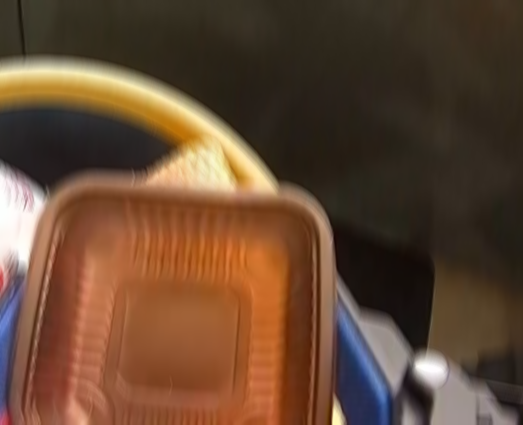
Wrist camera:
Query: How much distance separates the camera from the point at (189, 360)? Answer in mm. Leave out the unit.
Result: 102
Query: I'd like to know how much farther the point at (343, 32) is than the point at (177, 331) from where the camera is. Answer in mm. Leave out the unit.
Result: 351
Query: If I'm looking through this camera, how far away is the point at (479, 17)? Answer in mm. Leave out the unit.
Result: 390
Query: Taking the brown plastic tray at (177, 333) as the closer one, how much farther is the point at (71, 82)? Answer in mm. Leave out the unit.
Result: 78
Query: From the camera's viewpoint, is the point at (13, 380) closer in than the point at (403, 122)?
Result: yes
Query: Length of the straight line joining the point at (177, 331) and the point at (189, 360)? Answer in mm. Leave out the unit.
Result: 8
